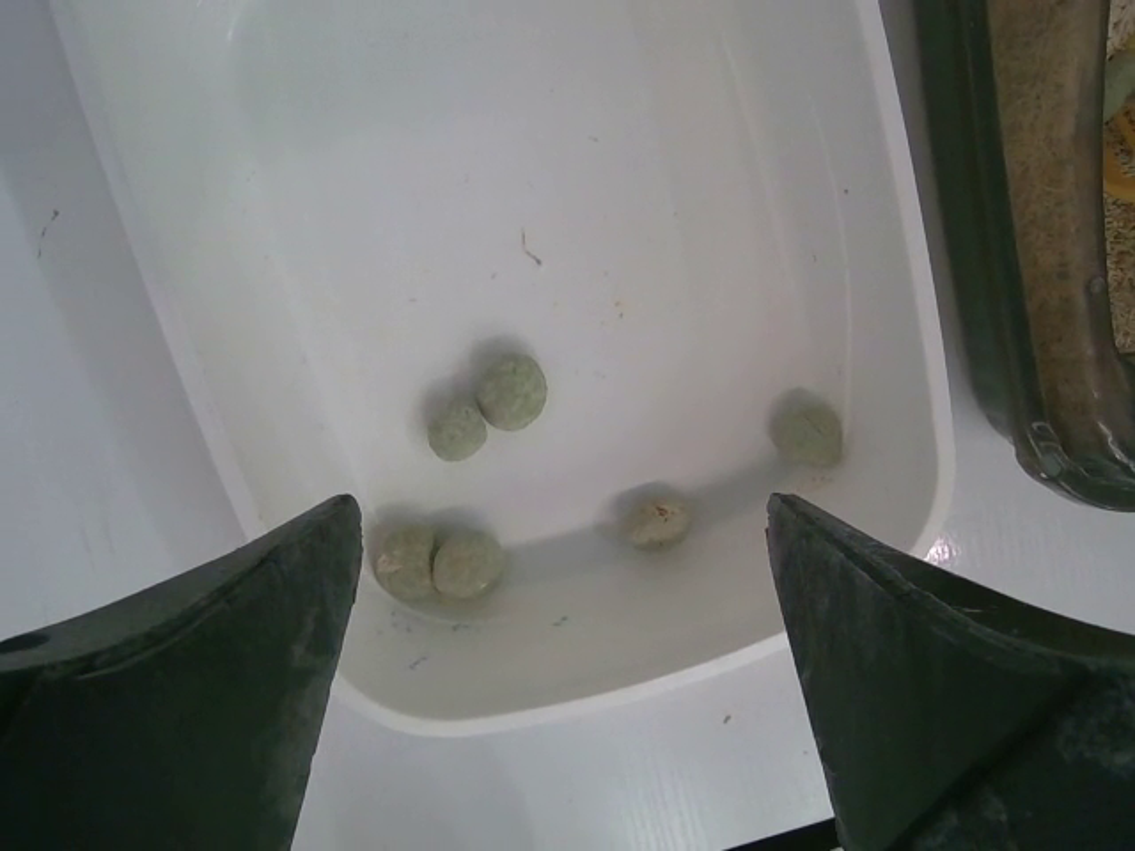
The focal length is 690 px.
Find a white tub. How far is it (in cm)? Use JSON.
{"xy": [657, 195], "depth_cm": 32.5}
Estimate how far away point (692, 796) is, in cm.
38.0
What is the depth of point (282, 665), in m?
0.108
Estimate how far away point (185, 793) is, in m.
0.082
